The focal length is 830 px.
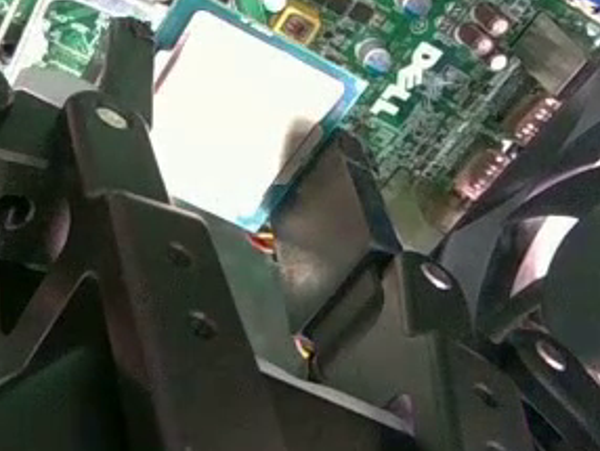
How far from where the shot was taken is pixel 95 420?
0.071 metres

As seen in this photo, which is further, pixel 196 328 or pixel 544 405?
pixel 544 405

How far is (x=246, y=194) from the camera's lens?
159 millimetres

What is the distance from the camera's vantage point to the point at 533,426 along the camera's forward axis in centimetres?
11.9

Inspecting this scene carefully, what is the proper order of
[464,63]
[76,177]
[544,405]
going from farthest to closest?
[464,63]
[544,405]
[76,177]

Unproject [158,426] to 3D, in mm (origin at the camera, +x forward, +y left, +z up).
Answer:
(67, 12, -16)

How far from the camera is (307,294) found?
14.1cm

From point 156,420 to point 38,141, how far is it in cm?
5.3

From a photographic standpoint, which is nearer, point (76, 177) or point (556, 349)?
point (76, 177)

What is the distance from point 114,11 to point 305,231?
0.104 m

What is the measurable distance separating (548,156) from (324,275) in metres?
0.094

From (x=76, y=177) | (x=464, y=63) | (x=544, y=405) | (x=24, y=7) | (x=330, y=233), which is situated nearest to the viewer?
(x=76, y=177)

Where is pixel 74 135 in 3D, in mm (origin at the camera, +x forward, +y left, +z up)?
(101, 28, 11)

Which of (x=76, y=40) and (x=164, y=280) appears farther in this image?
(x=76, y=40)

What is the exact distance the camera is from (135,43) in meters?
0.136

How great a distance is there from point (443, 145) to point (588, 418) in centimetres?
16.0

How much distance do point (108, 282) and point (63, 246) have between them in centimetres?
1.5

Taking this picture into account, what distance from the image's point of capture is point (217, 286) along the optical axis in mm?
87

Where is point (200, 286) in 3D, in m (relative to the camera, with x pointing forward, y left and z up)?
(0.085, 0.010, -0.006)

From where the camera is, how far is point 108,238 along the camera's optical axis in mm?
85

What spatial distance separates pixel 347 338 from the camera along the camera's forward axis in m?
0.127

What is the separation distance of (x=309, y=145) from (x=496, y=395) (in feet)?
0.225

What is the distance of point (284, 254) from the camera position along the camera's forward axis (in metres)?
0.155
